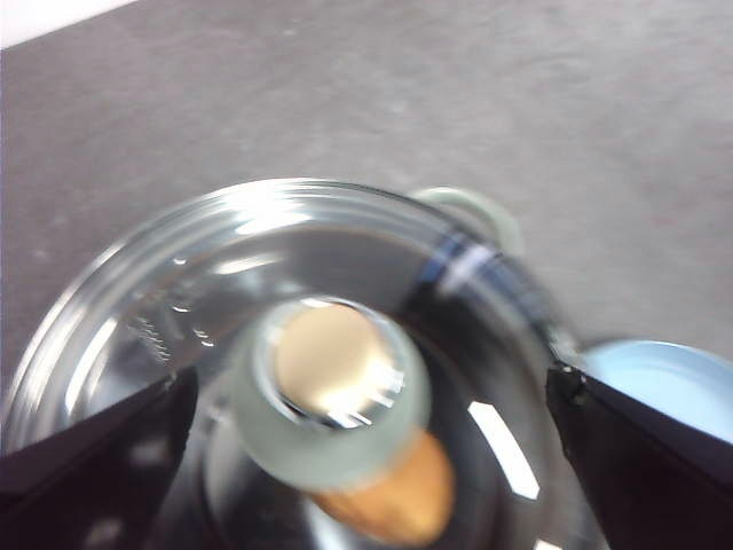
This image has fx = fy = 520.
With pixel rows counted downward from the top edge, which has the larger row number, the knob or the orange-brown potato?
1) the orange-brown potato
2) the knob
1) the orange-brown potato
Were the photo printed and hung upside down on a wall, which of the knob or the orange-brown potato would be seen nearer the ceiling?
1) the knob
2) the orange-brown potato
2) the orange-brown potato
